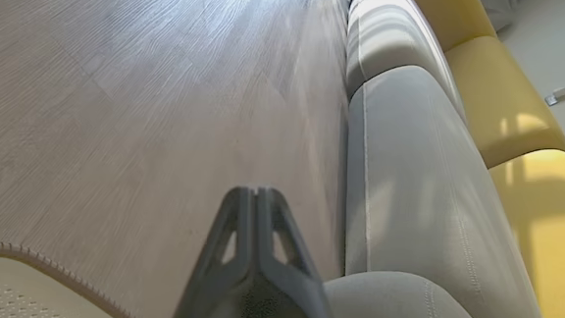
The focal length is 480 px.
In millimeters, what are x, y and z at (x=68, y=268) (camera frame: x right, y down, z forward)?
(-261, 133, 579)

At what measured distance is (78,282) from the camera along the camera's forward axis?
0.40 meters

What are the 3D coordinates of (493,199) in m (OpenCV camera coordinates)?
(0.591, 0.113, 1.374)

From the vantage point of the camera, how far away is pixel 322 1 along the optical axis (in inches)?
92.24

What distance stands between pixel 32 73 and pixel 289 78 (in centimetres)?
93.6

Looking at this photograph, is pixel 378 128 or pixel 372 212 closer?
pixel 372 212

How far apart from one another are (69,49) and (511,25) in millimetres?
3244

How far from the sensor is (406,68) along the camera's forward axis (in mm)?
1731

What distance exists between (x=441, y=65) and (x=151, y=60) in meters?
1.47

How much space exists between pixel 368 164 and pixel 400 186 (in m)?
0.18

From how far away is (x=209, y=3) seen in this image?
1.26m

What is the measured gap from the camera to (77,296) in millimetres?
405

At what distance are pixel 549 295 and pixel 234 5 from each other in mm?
1218

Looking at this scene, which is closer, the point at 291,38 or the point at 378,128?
the point at 378,128

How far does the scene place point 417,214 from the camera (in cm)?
110.5

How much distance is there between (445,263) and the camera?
978 mm

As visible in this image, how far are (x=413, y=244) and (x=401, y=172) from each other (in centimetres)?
25.3

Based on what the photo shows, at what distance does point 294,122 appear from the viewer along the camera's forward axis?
4.572ft

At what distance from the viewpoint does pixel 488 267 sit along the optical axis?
99.3 cm

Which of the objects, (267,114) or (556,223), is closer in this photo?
(267,114)

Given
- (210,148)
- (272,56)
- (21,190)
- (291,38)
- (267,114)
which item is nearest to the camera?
(21,190)

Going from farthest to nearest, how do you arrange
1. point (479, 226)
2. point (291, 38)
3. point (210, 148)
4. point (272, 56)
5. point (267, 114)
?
point (291, 38) → point (272, 56) → point (267, 114) → point (479, 226) → point (210, 148)

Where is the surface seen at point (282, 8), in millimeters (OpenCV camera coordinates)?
(-5, -556, 1756)
